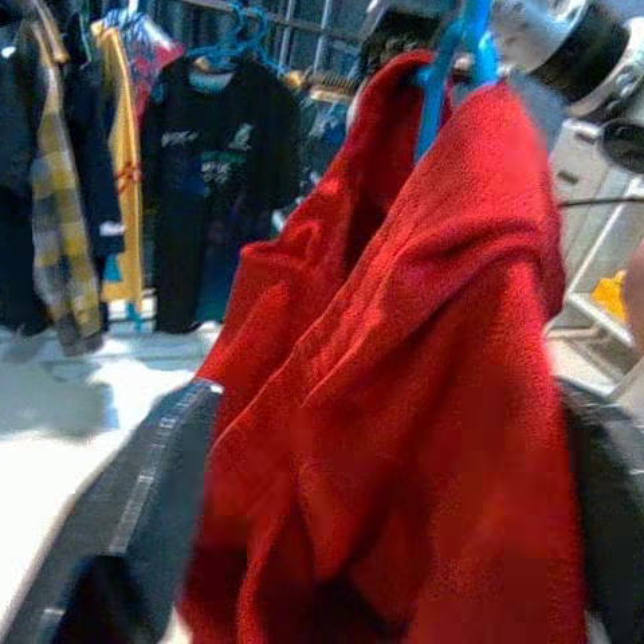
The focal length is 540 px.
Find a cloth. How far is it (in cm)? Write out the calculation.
Location: (116, 74)
Edges: (114, 28), (124, 299)
Size in the image = √((124 - 114)² + (299 - 28)²) = 271 px
Real size ≈ 52.2 cm
Distance = focal length × real size / size in the image = 540 × 52.2 / 271 = 104.0 cm
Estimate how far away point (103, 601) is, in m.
0.069
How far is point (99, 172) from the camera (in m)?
1.016
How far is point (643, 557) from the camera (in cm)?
7.0
